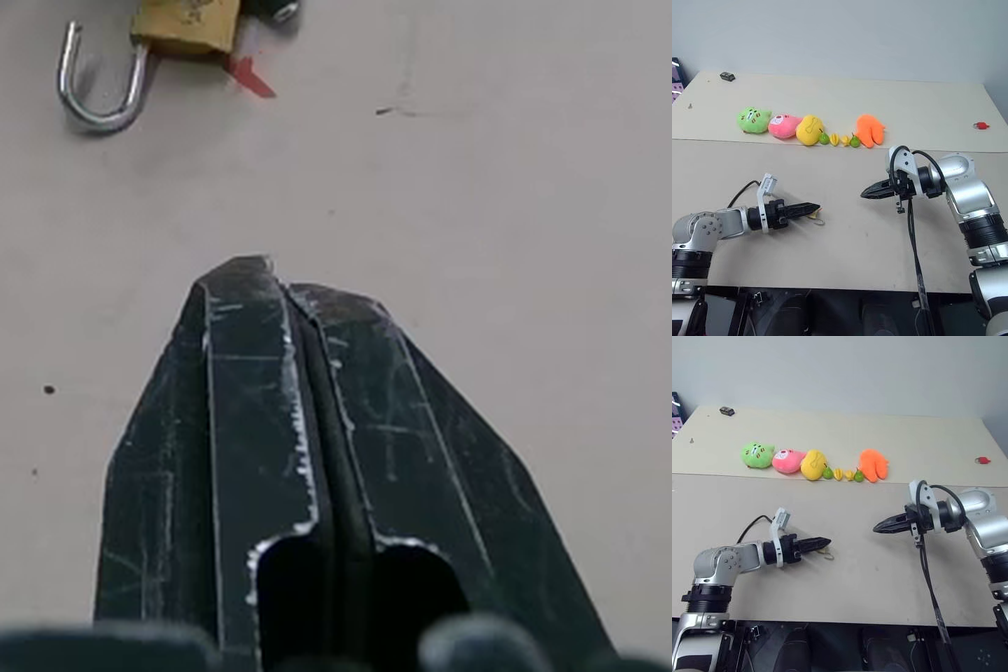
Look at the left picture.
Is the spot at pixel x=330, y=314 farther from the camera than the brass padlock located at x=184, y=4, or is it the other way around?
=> The brass padlock located at x=184, y=4 is the farther one.
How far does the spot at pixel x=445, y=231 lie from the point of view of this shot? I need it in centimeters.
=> Close to 20.7 centimeters.
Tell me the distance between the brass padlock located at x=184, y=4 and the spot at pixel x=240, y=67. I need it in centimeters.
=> Close to 1.9 centimeters.
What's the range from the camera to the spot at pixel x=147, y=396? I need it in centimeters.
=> About 7.5 centimeters.
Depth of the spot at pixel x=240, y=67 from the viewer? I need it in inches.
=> About 8.6 inches from the camera.
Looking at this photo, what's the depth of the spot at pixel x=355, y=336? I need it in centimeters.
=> 7.8 centimeters from the camera.
